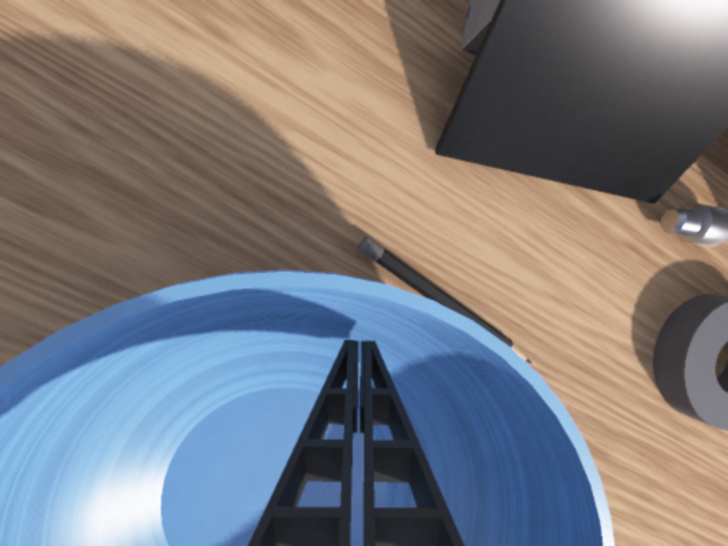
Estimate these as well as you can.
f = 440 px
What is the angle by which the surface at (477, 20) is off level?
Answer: ~90°
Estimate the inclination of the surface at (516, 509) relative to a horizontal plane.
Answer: ~62°
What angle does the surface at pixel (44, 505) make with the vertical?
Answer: ~40°
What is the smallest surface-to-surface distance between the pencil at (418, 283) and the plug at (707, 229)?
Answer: ~9.7cm
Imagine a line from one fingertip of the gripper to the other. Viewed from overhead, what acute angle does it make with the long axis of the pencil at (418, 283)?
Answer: ~34°
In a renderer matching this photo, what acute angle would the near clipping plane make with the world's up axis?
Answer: ~77°
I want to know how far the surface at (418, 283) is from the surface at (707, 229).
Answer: ~14.8cm
